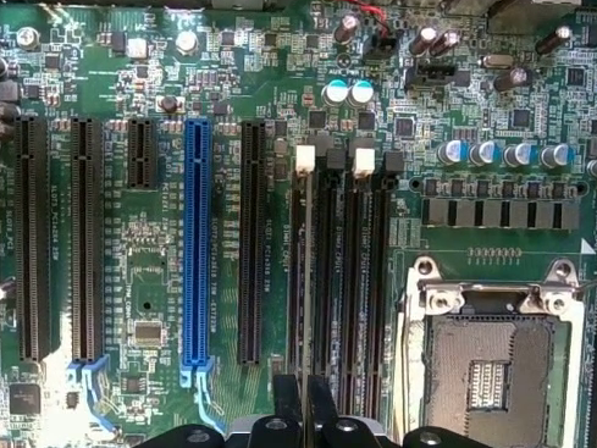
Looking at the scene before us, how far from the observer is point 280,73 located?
183mm

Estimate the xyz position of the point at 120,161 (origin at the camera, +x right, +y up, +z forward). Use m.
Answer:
(-0.067, 0.023, 0.177)

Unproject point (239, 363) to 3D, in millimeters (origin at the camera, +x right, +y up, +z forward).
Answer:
(-22, -53, 178)

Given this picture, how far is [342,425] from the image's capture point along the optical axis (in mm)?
111

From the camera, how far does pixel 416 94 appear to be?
189 millimetres

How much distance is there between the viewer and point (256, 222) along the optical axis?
0.180 meters

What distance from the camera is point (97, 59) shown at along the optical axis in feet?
0.575

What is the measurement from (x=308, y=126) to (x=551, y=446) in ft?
0.531

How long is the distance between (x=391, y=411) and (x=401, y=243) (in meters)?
0.067

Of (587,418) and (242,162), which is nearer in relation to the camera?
(242,162)

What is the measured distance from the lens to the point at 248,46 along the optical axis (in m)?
0.181

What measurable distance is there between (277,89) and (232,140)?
26mm

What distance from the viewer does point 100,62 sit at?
17.5 centimetres

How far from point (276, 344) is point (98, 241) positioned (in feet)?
0.258

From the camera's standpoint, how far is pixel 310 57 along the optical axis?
0.184m

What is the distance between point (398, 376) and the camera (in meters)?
0.190

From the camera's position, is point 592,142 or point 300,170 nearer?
point 300,170

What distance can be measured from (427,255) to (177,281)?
0.097 metres

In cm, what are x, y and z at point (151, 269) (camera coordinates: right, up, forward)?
(-5.6, -1.7, 18.0)

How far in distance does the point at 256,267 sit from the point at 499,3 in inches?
5.06
